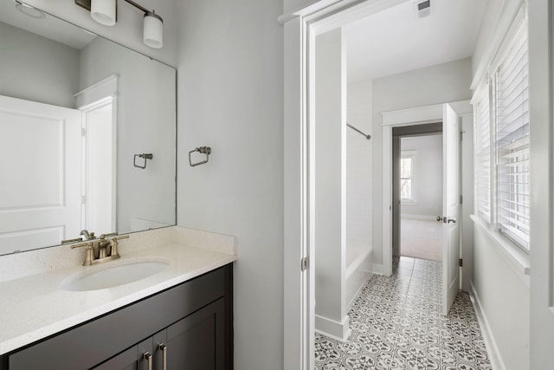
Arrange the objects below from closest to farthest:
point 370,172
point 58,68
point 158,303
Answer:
1. point 158,303
2. point 58,68
3. point 370,172

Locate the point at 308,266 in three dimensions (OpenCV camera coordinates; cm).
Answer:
(16, 40, 123)

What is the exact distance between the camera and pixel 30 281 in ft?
3.51

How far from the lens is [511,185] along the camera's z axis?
163cm

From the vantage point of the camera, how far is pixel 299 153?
3.86 feet

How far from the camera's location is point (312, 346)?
1244mm

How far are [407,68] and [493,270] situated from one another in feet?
8.25

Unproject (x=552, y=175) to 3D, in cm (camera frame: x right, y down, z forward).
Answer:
(64, -2, 58)

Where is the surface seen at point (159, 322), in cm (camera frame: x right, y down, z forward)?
(-50, 59, 107)

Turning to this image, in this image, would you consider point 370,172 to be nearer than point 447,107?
No

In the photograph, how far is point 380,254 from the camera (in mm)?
3512

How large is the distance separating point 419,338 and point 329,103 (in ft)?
6.85

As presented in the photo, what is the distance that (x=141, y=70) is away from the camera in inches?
61.3

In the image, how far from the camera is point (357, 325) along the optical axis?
224 centimetres

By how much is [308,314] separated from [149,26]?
1.84m

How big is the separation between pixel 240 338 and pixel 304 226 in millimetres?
777

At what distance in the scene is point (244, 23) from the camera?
1.38 m

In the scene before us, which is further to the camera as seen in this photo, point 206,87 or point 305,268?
point 206,87

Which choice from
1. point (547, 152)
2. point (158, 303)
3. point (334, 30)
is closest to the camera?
point (547, 152)

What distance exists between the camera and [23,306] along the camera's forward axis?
86cm

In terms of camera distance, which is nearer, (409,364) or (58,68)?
(58,68)

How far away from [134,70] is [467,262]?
12.3 feet

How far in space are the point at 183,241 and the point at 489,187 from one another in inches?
96.5
